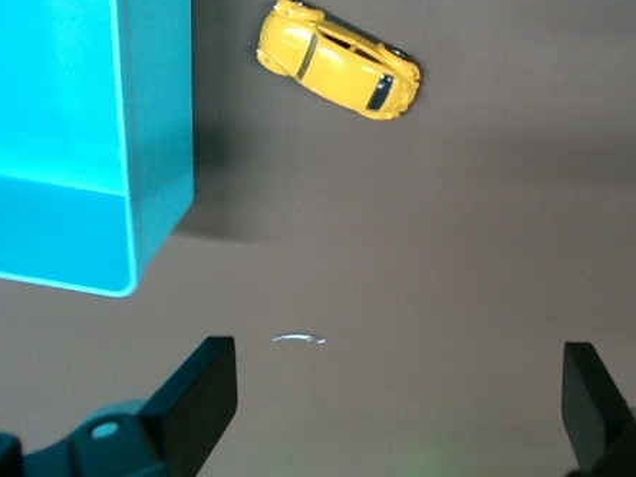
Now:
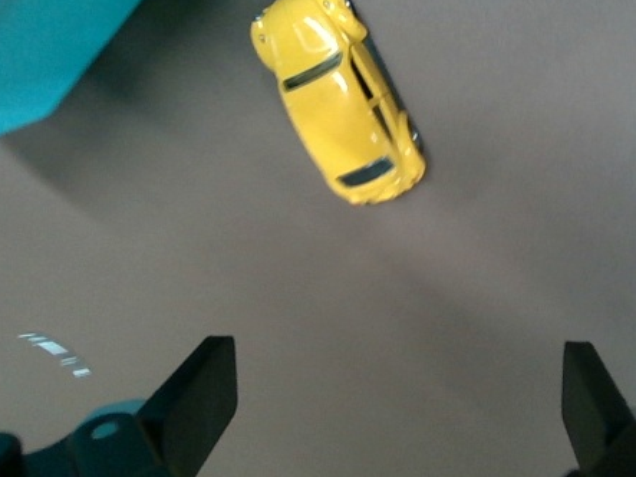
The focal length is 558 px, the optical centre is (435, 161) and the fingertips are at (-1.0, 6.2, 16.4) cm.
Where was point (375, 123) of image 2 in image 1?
[362, 59]
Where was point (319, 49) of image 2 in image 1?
[301, 42]
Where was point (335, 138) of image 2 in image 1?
[347, 86]
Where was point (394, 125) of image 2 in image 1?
[376, 54]
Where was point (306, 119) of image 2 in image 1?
[324, 87]
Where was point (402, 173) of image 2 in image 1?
[403, 78]
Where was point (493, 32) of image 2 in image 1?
out of view
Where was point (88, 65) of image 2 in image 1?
[192, 155]
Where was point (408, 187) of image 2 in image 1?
[416, 85]
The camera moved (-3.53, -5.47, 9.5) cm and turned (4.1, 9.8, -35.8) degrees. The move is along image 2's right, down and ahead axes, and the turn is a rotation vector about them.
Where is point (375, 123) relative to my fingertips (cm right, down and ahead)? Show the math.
Match in image 1: (362, 59)
Lens distortion: small
Without the rotation = (362, 59) rotated by (-4.1, -9.8, 35.8) degrees = (333, 42)
Disparity in y = 42 - 123 = -81 px
Pixels from centre = 42 - 161 = -119 px
Depth = (focal length × move down - pixels from centre × move ahead) / disparity = (558 × (-5.47) - (-119) × 9.5) / (-81) = (-3052.26 - (-1130.5)) / (-81) = -1921.76 / (-81) = 23.7 cm
Right of the camera = (x - centre x) × depth / focal length = (375 - 435) × 23.7 / 558 = -2.5 cm
Down from the camera = (y - centre y) × depth / focal length = (123 - 161) × 23.7 / 558 = -1.6 cm
Offset = (right, down, depth) - fingertips = (-2.5, -1.6, 23.7) - (-1.0, 6.2, 16.4) = (-1.5, -7.8, 7.3) cm
Between the fingers? no
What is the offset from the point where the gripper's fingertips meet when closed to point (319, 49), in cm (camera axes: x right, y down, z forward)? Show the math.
Match in image 1: (301, 42)
Lens distortion: small
Without the rotation = (301, 42) rotated by (-4.1, -9.8, 35.8) degrees = (292, -10)
Disparity in y = -10 - 49 = -59 px
Pixels from centre = -10 - 161 = -171 px
Depth = (focal length × move down - pixels from centre × move ahead) / disparity = (558 × (-5.47) - (-171) × 9.5) / (-59) = (-3052.26 - (-1624.5)) / (-59) = -1427.76 / (-59) = 24.2 cm
Right of the camera = (x - centre x) × depth / focal length = (319 - 435) × 24.2 / 558 = -5.0 cm
Down from the camera = (y - centre y) × depth / focal length = (49 - 161) × 24.2 / 558 = -4.9 cm
Offset = (right, down, depth) - fingertips = (-5.0, -4.9, 24.2) - (-1.0, 6.2, 16.4) = (-4.0, -11.1, 7.8) cm
Between the fingers? no
